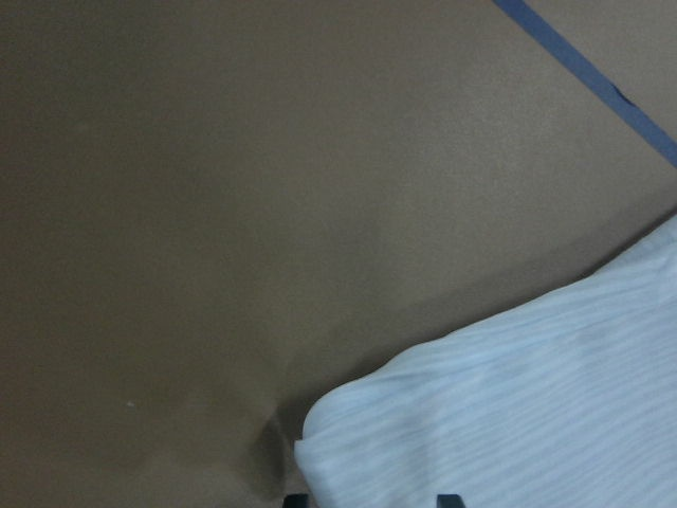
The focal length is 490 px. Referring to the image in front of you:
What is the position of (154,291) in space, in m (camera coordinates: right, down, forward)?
(-0.058, 0.011, 0.156)

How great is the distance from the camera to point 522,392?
0.641 ft

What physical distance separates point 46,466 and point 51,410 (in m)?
0.017

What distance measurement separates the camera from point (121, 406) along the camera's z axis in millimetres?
152

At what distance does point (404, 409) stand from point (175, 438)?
7.9cm

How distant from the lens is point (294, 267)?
0.169 metres

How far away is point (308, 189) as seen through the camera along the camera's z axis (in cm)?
17.2

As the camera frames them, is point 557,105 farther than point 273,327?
Yes

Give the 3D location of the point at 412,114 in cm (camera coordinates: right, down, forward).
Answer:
(2.7, -5.3, 18.5)

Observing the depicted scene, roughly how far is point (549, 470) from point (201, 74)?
0.199 metres

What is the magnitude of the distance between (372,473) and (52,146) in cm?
15.0

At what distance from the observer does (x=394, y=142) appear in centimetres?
18.2

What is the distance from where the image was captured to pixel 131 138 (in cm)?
15.5

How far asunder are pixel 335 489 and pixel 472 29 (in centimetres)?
17.8

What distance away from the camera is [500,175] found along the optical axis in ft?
0.643

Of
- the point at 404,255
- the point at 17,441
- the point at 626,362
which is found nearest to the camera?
the point at 17,441

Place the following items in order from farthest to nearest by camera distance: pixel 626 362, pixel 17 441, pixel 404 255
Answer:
pixel 626 362, pixel 404 255, pixel 17 441

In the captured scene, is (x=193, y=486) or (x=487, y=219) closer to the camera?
(x=193, y=486)

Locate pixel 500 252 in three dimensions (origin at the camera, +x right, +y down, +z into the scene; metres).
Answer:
(0.064, -0.002, 0.195)

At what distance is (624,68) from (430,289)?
0.435ft

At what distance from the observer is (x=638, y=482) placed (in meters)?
0.213

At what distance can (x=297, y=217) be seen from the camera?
17.0 cm

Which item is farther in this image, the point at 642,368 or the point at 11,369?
the point at 642,368
